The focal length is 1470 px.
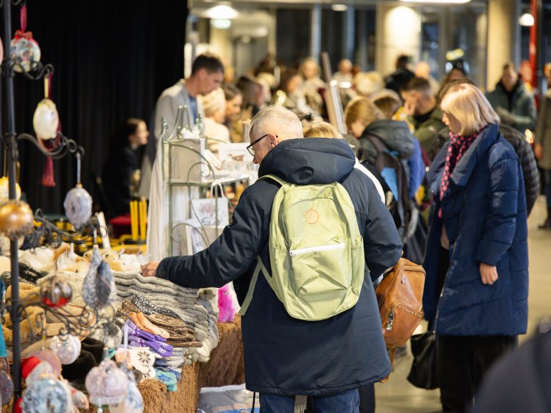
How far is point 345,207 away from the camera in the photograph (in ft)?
13.7

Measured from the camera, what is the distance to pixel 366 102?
26.6ft

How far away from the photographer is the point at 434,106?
10743 mm

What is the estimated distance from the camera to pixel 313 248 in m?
4.13

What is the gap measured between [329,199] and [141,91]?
36.1 ft

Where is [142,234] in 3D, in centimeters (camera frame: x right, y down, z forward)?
(-77, 16, 850)

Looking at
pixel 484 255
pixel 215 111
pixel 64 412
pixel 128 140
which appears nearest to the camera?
pixel 64 412

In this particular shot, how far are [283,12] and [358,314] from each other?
2097 centimetres

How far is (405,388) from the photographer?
300 inches

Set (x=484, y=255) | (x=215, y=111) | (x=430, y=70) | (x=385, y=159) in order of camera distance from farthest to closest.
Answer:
(x=430, y=70), (x=215, y=111), (x=385, y=159), (x=484, y=255)

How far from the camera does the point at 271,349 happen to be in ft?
13.8

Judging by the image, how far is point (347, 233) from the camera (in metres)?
4.21

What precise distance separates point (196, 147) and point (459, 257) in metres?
1.22

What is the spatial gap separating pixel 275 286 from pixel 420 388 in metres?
3.08

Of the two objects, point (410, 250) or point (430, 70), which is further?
point (430, 70)

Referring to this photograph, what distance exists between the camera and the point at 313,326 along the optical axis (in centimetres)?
419

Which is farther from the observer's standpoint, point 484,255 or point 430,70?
point 430,70

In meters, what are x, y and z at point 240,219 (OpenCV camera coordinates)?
(-0.10, 0.04, 4.19)

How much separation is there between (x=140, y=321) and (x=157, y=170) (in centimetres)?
141

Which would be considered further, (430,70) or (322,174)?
(430,70)

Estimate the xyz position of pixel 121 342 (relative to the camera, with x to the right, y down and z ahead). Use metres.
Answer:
(-0.51, 0.45, 4.90)

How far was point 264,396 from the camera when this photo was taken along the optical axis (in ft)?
14.2

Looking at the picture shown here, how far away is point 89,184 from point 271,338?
10109 millimetres
